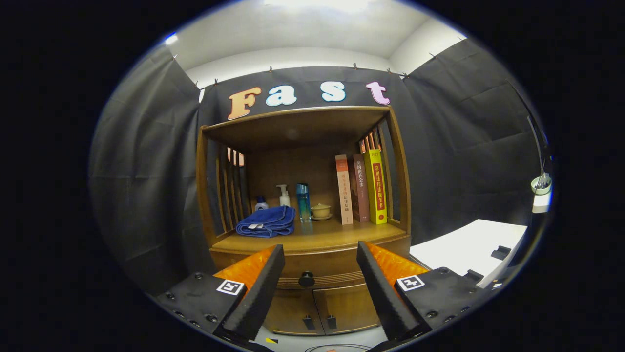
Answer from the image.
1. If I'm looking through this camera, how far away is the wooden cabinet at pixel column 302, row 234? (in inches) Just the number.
19.0
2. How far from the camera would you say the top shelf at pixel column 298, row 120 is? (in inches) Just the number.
17.5
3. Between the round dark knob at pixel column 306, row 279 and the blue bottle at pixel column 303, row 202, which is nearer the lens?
round dark knob
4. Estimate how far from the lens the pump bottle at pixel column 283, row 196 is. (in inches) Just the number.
27.5
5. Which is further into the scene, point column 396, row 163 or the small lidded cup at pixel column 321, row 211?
small lidded cup at pixel column 321, row 211
